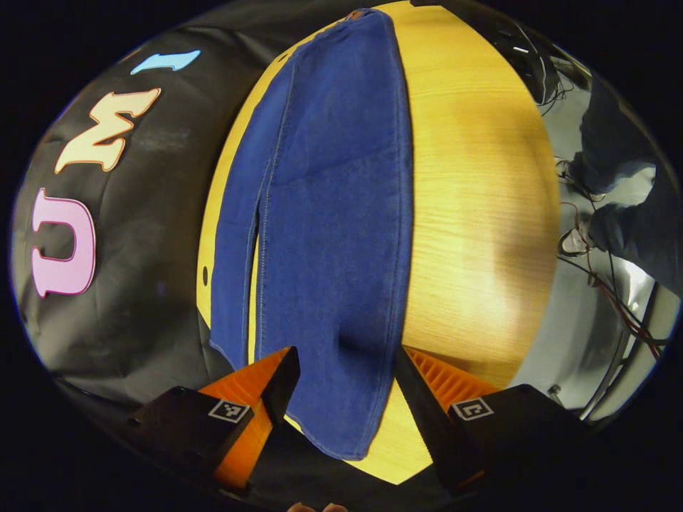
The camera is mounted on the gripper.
[request] How far from the camera would you say the wooden table at column 475, row 212 is? Measure in cm. If something is missing from the image, reply "can't see it".
[reply] 10.6 centimeters
[request] How far back from the lens is the surface at column 442, row 328? Measure in cm.
[reply] 11.6 centimeters
[request] For this image, determine the depth of the surface at column 406, row 205. Measure in cm.
[reply] 13.5 centimeters
